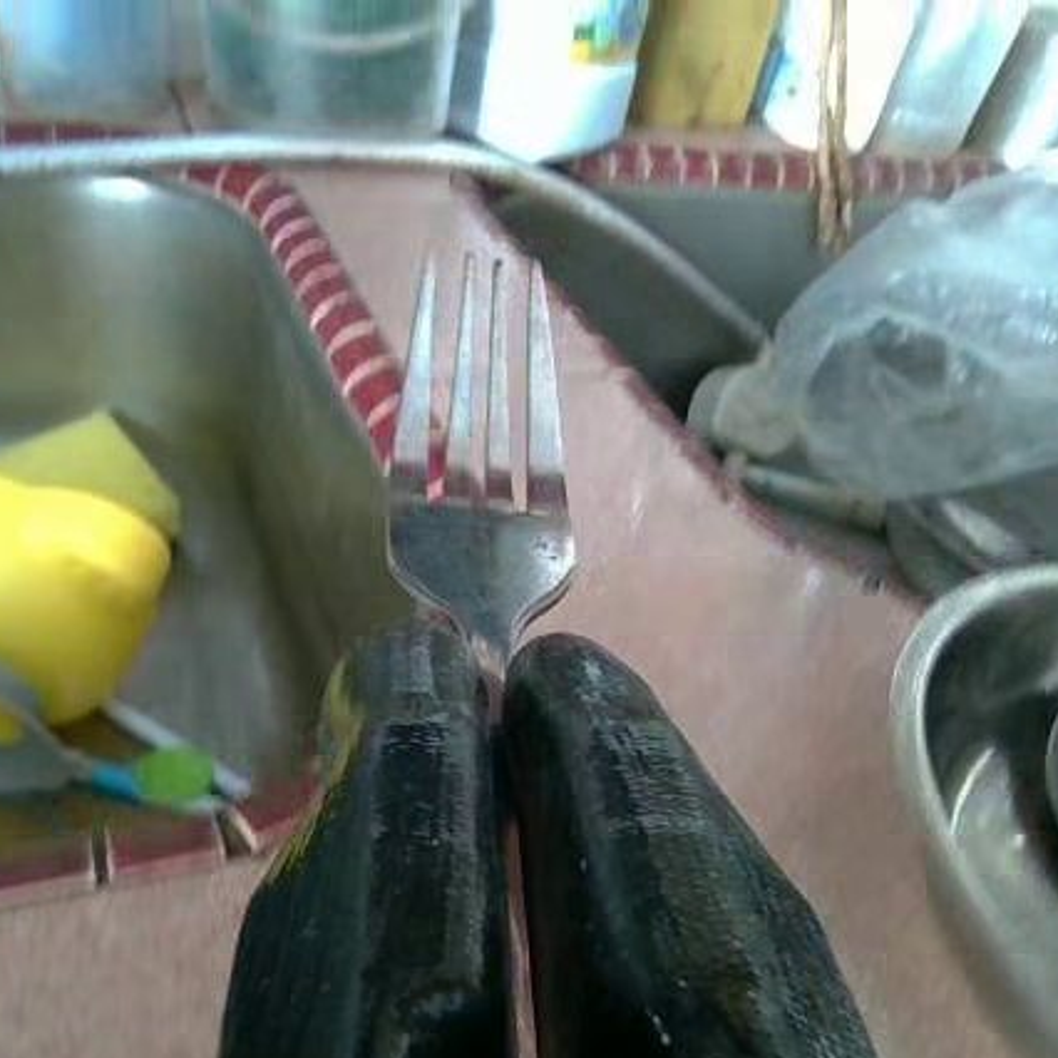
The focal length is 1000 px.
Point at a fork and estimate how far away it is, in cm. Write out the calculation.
Pixel: (478, 540)
Edge pixels: (390, 475), (563, 457)
Apparent size = √((563 - 390)² + (475 - 457)²) = 174 px
Actual size ≈ 2.4 cm
Distance from the camera = focal length · actual size / apparent size = 1000 · 2.4 / 174 = 13.8 cm
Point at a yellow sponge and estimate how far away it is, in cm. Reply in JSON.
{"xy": [88, 453], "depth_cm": 42.6}
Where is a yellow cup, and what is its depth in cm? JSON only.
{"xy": [38, 577], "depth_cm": 29.7}
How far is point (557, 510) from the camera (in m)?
0.130
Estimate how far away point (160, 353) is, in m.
0.417
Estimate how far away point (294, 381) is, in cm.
32.9
